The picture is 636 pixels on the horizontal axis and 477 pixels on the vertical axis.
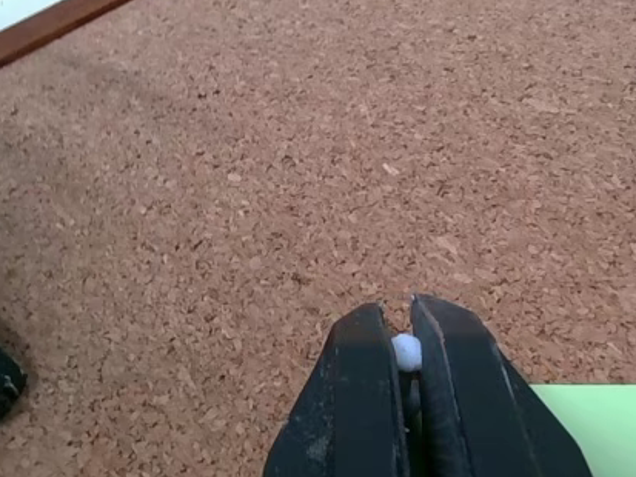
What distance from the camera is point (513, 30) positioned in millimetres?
165

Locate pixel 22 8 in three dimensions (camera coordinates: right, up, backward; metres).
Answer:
(-0.116, 0.090, -0.242)

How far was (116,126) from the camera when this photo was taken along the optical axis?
161mm

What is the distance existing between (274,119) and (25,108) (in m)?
0.07

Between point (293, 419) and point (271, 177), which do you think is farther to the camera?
point (271, 177)

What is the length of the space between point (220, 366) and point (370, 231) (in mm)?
40

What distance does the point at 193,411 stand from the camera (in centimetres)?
10.2

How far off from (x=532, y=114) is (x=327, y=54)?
6.0 cm

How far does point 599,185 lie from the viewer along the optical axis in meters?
0.12

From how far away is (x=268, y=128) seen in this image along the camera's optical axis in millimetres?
151

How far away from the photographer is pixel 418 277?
114 millimetres

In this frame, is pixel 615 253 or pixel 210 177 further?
pixel 210 177

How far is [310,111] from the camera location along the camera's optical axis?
153 mm

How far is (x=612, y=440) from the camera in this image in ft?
0.29

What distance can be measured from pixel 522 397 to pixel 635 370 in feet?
0.11

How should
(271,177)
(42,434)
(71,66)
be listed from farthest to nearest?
(71,66) → (271,177) → (42,434)

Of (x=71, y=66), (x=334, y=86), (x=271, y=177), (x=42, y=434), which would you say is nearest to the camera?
(x=42, y=434)

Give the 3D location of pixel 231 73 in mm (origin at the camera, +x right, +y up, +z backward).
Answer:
(-24, 46, -170)

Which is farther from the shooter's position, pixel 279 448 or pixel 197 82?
pixel 197 82

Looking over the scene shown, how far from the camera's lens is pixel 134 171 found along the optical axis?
0.15 metres

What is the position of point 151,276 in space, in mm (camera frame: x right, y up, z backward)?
(-34, -8, -124)

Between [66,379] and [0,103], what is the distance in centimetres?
10.3
